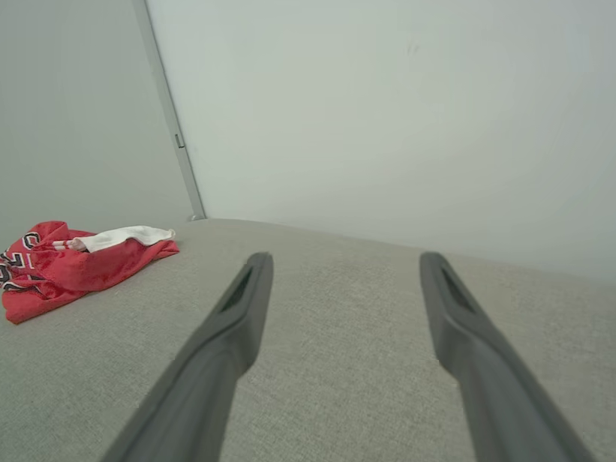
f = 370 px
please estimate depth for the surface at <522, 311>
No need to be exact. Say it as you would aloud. thirteen inches
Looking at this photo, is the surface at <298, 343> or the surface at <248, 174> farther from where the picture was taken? the surface at <248, 174>
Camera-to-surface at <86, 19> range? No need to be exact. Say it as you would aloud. thirty-two inches
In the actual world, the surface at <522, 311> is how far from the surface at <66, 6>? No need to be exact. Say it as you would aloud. thirty-nine inches
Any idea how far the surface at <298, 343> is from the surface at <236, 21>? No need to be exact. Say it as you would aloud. twenty-eight inches
